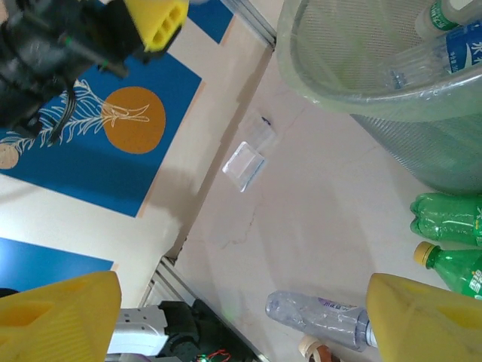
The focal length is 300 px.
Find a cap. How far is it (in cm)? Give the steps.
Location: (424, 249)
Opposite edges: (417, 263), (428, 242)
Size in the image = sqrt((428 - 417)^2 + (263 - 242)^2) = 24 px
Real size: about 2.9 cm
Distance from the camera = focal length * real size / size in the image = 300 * 2.9 / 24 = 36.2 cm
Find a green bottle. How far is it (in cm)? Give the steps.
Location: (446, 218)
Opposite edges: (445, 240), (448, 196)
Size in the image = sqrt((448 - 445)^2 + (240 - 196)^2) = 44 px
Real size: about 5.5 cm
Distance from the camera = focal length * real size / size in the image = 300 * 5.5 / 44 = 37.5 cm
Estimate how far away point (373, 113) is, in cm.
23.9
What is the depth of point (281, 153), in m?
0.670
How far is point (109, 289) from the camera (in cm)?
8.8
